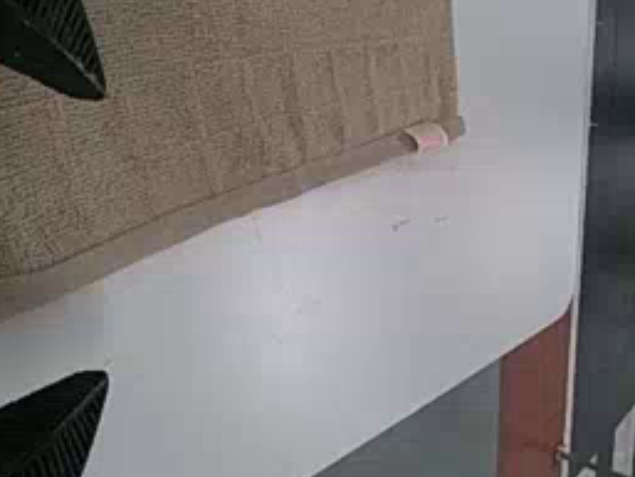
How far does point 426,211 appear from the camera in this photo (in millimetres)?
369

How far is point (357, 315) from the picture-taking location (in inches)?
12.98

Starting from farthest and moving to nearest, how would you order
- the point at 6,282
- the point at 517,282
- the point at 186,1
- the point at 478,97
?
the point at 517,282, the point at 478,97, the point at 186,1, the point at 6,282

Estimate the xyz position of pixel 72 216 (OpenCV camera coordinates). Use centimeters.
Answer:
(-9.1, -0.8, 19.9)

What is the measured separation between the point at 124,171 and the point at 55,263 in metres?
0.043

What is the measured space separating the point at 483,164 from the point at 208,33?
0.258 meters

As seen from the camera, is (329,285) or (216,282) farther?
(329,285)

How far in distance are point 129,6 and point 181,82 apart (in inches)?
1.36

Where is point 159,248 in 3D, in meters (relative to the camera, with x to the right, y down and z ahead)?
(-0.066, 0.004, 0.224)

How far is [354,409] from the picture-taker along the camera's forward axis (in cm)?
33.8

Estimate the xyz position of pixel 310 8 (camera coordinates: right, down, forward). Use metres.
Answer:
(-0.004, -0.117, 0.270)

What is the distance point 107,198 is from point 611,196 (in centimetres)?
356.4

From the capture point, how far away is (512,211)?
46.2cm

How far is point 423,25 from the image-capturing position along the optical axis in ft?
1.103

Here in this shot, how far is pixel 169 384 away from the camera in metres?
0.244

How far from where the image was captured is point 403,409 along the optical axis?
1.240 ft

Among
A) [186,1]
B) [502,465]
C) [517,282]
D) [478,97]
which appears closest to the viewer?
[186,1]

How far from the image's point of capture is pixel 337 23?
28.4 centimetres

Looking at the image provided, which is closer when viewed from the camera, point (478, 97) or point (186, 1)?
point (186, 1)

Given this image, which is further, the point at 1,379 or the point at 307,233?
the point at 307,233

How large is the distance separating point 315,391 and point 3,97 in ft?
0.710

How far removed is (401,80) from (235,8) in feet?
0.407

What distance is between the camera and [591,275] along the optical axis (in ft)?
10.256
